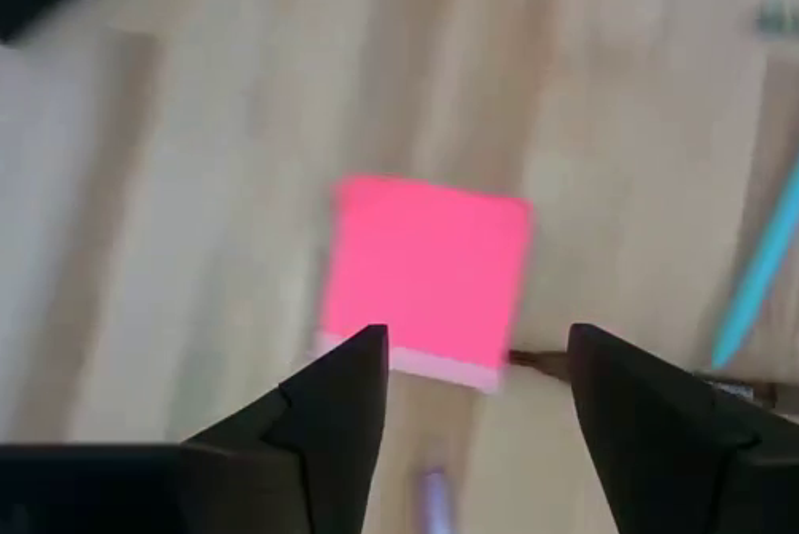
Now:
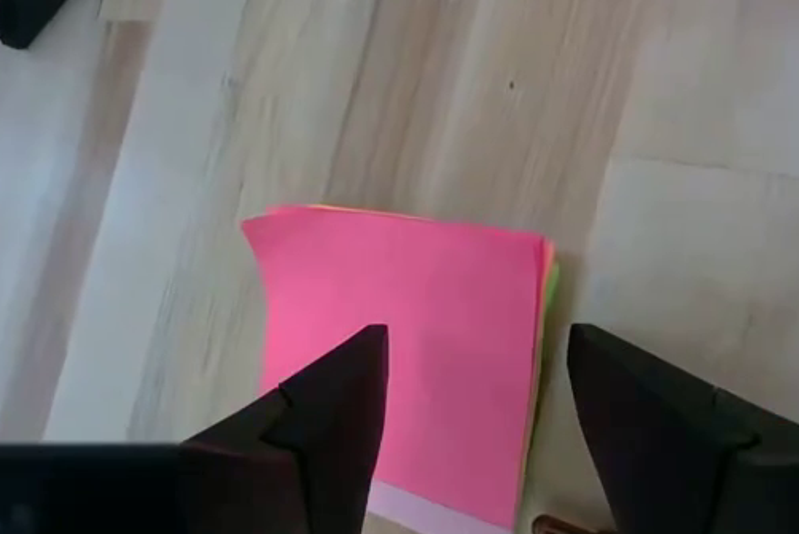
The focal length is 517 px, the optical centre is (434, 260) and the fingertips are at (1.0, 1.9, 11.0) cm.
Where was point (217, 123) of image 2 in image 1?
[246, 124]
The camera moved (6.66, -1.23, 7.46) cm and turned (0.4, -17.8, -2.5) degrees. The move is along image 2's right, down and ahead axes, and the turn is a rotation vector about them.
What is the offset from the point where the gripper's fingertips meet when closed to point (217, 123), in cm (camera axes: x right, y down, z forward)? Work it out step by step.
Match in image 1: (246, 124)
Lens distortion: small
Corrected for the turn = (246, 124) rotated by (-0.4, 17.8, 2.5) degrees = (420, 131)
Disparity in x = 420 − 217 = 203 px
Pixels from centre = 420 − 434 = -14 px
Depth = (focal length × move right − pixels from centre × move ahead) ÷ disparity = (517 × 6.66 − (-14) × 7.46) ÷ 203 = (3443.22 − (-104.44)) ÷ 203 = 3547.66 ÷ 203 = 17.5 cm
Right of the camera = (x − centre x) × depth ÷ focal length = (217 − 434) × 17.5 ÷ 517 = -7.3 cm
Down from the camera = (y − centre y) × depth ÷ focal length = (123 − 260) × 17.5 ÷ 517 = -4.6 cm
Offset = (right, down, depth) − fingertips = (-7.3, -4.6, 17.5) − (1.0, 1.9, 11.0) = (-8.3, -6.5, 6.5) cm
Is that point where the fingertips would close? no
